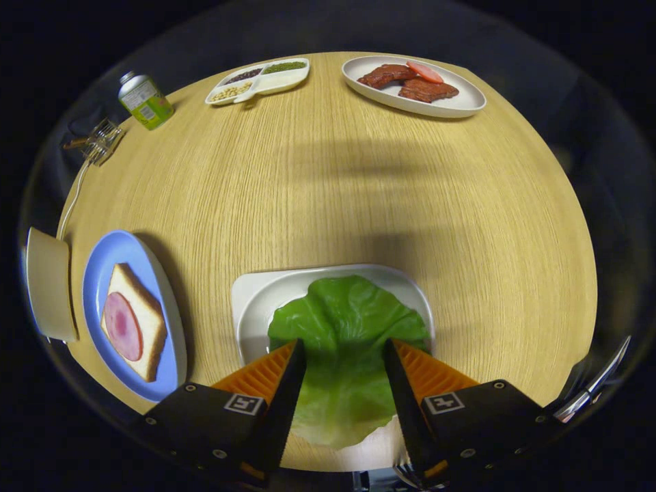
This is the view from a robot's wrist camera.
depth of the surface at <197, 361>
0.153 meters
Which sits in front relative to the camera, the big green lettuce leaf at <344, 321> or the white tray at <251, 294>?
the big green lettuce leaf
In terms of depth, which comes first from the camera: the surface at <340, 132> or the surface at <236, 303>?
the surface at <236, 303>
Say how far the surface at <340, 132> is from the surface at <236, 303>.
0.209 meters
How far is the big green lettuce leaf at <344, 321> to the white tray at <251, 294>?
0.075 meters
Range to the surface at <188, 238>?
0.184 meters
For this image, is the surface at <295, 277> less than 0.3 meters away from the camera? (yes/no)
yes
